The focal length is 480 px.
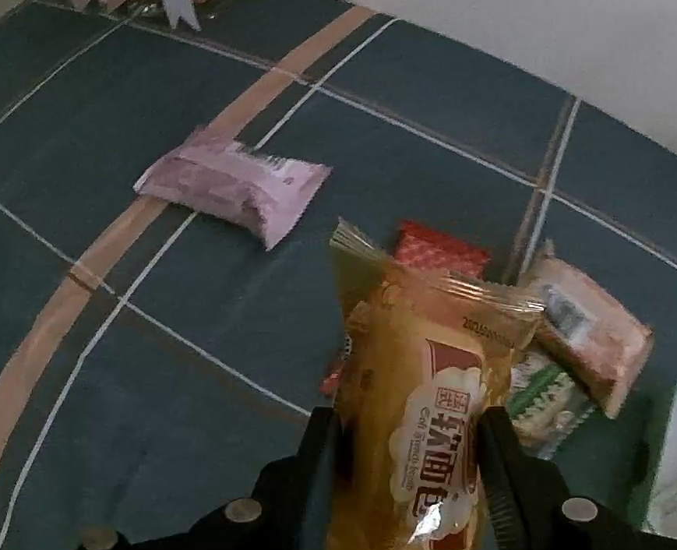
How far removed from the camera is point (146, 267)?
10.80 inches

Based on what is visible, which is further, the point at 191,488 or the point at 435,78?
the point at 435,78

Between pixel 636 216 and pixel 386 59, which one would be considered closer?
pixel 636 216

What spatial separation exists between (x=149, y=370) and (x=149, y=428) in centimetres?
3.2

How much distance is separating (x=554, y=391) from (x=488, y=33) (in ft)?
1.17

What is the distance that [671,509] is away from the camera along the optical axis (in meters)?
0.21

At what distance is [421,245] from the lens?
0.938 feet

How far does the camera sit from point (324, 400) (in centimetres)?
24.4

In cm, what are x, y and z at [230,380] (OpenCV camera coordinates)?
(-5.8, 5.5, 24.6)

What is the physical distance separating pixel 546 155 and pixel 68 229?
36.5 cm

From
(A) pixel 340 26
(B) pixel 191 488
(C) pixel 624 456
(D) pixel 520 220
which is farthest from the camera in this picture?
(A) pixel 340 26

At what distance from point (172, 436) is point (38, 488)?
8.7cm

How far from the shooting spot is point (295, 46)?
0.40 metres

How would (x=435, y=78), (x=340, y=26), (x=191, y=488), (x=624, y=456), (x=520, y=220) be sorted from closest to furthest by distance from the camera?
(x=191, y=488)
(x=624, y=456)
(x=520, y=220)
(x=435, y=78)
(x=340, y=26)

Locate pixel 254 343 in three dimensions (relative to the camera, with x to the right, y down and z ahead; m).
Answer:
(-0.046, 0.037, 0.258)

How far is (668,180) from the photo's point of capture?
14.54 inches

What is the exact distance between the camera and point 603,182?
35.2 cm

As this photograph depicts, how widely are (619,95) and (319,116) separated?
296 mm

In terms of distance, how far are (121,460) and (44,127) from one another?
278 mm

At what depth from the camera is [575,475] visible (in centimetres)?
22.9

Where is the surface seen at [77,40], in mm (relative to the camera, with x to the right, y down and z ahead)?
(-275, -238, 395)

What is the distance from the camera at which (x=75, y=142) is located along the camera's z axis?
0.32 meters
